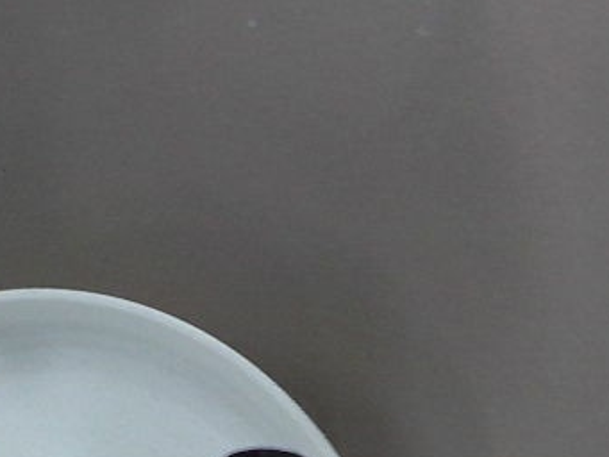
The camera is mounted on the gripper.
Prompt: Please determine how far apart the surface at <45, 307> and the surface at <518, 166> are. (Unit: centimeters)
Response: 14.6

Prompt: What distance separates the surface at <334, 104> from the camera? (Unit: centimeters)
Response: 25.6

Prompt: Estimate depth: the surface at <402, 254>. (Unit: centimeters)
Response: 25.3

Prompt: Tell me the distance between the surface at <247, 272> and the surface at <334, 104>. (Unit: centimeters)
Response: 5.9

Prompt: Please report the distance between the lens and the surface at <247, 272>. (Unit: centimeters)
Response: 25.5

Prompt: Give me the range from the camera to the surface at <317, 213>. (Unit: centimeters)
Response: 25.5

